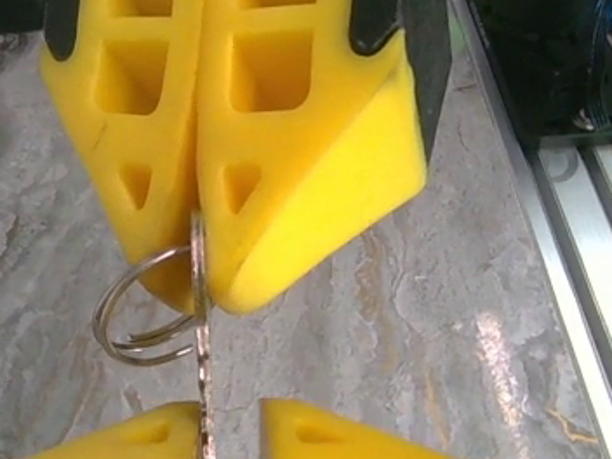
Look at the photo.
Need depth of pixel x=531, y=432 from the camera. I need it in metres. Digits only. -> 0.308
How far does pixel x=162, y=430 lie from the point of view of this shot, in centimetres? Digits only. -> 8.1
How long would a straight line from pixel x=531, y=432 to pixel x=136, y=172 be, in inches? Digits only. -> 10.5
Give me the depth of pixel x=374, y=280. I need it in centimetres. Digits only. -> 34.4
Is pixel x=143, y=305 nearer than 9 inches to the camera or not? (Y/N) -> N
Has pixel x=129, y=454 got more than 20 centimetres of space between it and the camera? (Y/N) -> N
